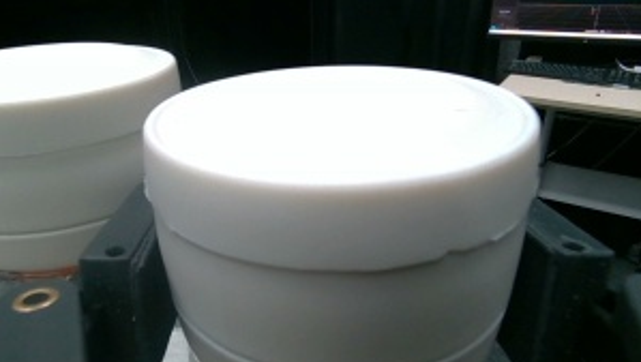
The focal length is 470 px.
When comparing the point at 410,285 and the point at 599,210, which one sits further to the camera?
the point at 599,210

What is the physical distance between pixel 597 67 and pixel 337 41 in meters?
0.872

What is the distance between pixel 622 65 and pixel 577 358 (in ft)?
5.780

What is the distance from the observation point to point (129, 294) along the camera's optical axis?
2.61 inches

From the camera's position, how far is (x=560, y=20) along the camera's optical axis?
1.561 meters

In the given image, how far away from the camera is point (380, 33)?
1682 millimetres

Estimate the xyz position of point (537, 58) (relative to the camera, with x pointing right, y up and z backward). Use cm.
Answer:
(78.5, 44.7, -175.7)

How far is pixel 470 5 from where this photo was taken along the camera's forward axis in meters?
1.821

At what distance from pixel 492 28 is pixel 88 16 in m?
1.300

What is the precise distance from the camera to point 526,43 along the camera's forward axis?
5.908 ft

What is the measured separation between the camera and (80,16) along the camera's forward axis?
48.09 inches

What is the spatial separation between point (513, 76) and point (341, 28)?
574 mm

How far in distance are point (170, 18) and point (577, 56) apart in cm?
136.6

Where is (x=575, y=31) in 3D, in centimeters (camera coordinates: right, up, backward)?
(81.8, 48.6, -155.9)

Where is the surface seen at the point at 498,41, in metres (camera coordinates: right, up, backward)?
(0.672, 0.532, -1.820)

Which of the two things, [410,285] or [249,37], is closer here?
[410,285]

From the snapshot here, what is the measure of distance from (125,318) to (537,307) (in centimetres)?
6.3

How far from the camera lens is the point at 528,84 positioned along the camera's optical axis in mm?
1426

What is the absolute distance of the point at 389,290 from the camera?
2.14 inches

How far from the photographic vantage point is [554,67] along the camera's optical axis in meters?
1.561
